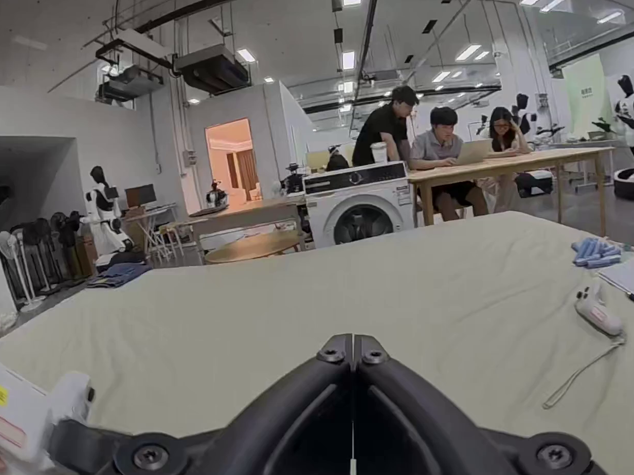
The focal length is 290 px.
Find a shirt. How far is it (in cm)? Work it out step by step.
Position in the image: (383, 120)
Edge pixels: (354, 148), (403, 118)
Size in the image = √((403 - 354)² + (148 - 118)²) = 57 px
True size ≈ 48.2 cm
Depth = focal length × true size / size in the image = 290 × 48.2 / 57 = 245.2 cm
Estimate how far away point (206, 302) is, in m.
0.757
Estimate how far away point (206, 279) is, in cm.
97.2
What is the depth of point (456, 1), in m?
6.913
